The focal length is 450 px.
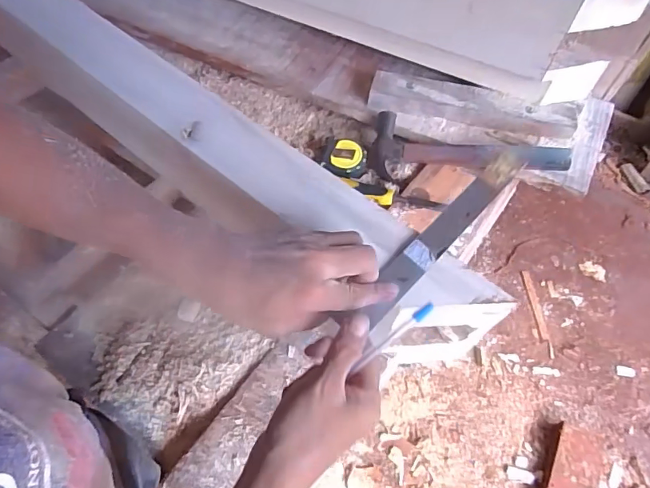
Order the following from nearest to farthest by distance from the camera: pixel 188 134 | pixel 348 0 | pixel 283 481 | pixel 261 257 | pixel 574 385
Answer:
pixel 283 481, pixel 261 257, pixel 188 134, pixel 348 0, pixel 574 385

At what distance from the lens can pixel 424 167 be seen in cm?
69.3

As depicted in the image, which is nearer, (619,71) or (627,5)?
(627,5)

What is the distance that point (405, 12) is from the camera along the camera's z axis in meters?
0.677

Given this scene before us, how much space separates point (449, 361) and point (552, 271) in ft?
1.807

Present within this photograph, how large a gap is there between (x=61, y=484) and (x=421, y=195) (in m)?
0.552

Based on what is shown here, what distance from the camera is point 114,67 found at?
0.504 meters

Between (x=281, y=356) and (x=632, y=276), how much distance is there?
1.581 m

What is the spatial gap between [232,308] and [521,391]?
4.223 ft

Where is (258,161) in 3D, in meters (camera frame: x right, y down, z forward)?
(-0.067, -0.083, 0.443)

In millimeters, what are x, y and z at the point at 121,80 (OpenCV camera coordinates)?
(-229, -184, 493)

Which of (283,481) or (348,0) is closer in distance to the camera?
(283,481)

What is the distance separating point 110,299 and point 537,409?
4.097 feet

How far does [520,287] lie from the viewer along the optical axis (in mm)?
1548

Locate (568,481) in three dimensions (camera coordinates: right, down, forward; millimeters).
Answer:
(634, 619, 1192)

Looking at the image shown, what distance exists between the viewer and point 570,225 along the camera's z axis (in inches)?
67.75

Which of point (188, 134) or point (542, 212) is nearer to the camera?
point (188, 134)

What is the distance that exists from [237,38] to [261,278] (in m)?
0.662

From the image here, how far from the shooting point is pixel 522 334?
145.3 cm

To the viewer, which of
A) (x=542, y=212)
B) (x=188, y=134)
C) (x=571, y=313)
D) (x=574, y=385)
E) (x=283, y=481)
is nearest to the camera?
(x=283, y=481)

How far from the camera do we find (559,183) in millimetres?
665

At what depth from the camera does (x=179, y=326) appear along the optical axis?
1.830 feet

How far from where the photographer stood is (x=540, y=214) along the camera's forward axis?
174.5 centimetres
